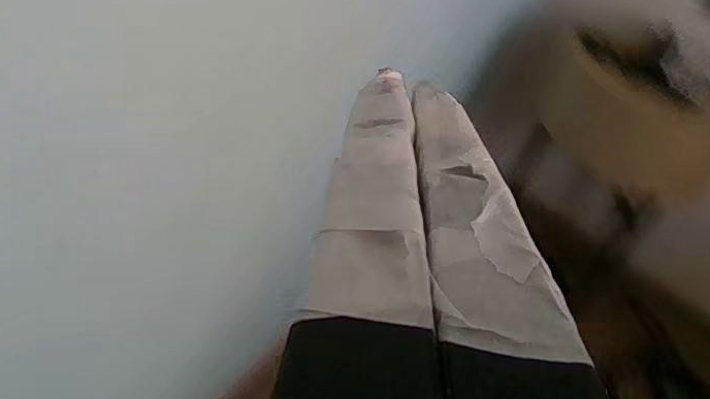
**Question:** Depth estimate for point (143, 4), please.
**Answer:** Roughly 0.444 meters.

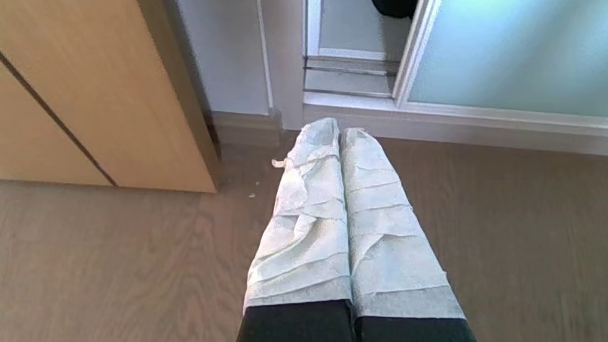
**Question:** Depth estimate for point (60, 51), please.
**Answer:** Roughly 0.433 meters.

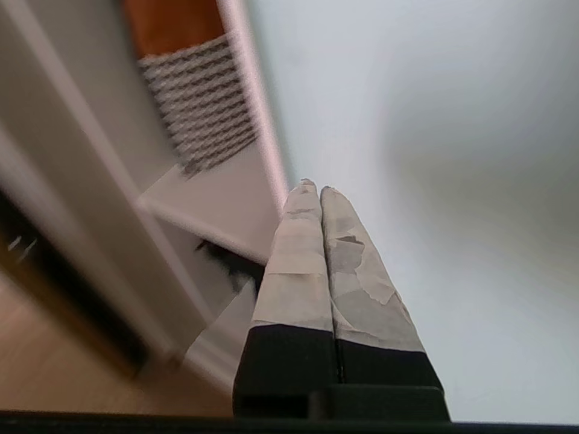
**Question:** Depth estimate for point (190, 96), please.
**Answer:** Roughly 0.616 meters.

